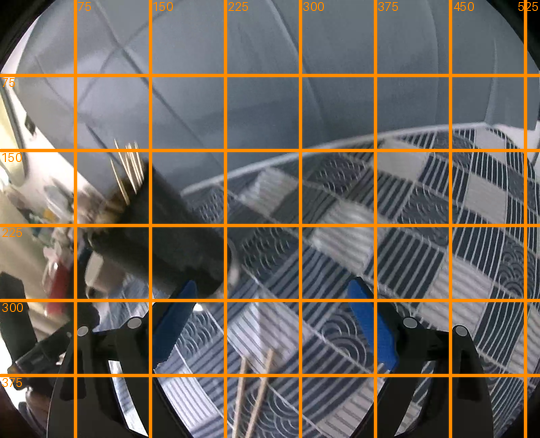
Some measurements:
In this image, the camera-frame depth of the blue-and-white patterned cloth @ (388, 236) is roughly 20.2 cm.
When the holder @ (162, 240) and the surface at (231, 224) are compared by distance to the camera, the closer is the holder @ (162, 240).
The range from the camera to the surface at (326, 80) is 22.0 cm.
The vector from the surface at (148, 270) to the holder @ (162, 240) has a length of 3.8 cm.
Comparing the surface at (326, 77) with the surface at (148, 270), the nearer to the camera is the surface at (148, 270).
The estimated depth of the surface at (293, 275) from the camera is 22.6 cm.
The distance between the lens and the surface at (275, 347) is 18.5 cm.
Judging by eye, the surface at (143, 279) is 18.5 cm from the camera.
